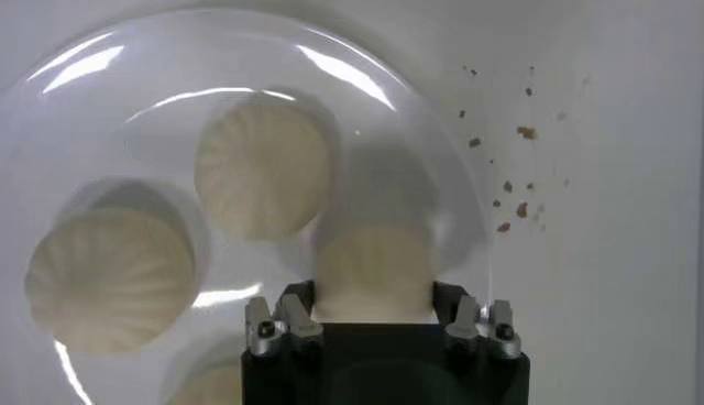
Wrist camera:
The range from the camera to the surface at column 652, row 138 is 0.268 meters.
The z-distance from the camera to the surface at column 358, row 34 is 0.238 meters.
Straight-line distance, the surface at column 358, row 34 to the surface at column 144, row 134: 0.149 meters.
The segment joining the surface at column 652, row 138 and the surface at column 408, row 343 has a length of 0.256 meters.
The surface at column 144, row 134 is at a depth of 0.215 meters.
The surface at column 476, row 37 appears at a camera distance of 0.250 meters.
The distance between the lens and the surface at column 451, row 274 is 0.241 meters.
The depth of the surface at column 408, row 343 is 0.152 meters.
